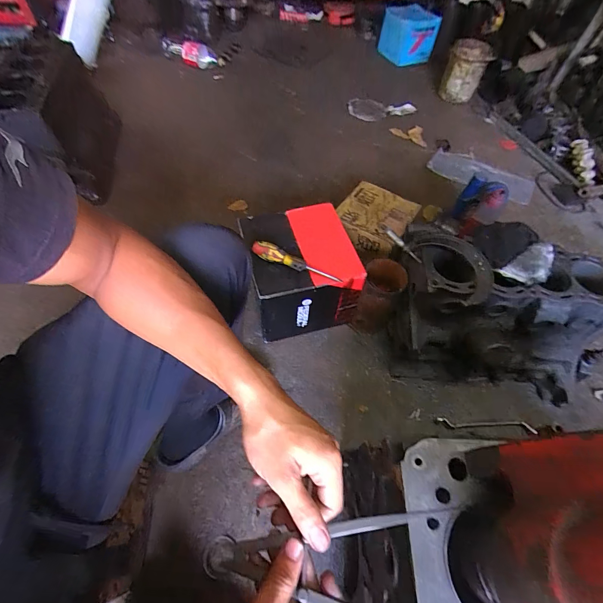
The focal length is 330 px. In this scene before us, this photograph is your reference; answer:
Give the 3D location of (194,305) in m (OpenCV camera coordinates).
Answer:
(-0.106, 0.004, 0.322)

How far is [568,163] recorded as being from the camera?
47.80 inches

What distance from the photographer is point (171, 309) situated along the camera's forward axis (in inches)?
12.45

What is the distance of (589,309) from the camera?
61.4 centimetres

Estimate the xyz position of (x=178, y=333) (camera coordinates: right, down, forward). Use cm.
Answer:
(-11.8, 3.1, 31.3)

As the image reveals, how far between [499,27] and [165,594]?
251.9 centimetres

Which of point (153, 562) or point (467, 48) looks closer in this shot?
point (153, 562)

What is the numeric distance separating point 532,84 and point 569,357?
4.316 feet

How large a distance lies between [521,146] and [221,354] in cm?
154.3

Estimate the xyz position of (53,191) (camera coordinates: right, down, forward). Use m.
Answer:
(-0.176, -0.078, 0.232)

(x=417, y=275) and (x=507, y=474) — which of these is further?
(x=417, y=275)

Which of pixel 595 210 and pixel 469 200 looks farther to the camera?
pixel 595 210

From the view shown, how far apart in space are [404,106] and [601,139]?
724 millimetres

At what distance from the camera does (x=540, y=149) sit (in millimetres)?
1261

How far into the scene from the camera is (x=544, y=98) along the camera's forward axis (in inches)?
55.20

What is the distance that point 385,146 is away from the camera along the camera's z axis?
4.076ft

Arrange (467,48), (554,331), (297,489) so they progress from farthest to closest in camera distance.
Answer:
(467,48)
(554,331)
(297,489)

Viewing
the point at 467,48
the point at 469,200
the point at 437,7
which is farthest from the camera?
the point at 437,7

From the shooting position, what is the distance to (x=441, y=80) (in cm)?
139.5

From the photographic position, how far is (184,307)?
0.318 metres

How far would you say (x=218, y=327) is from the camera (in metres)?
0.315

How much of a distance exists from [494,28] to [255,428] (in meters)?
2.287

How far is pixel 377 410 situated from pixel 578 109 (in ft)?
4.570
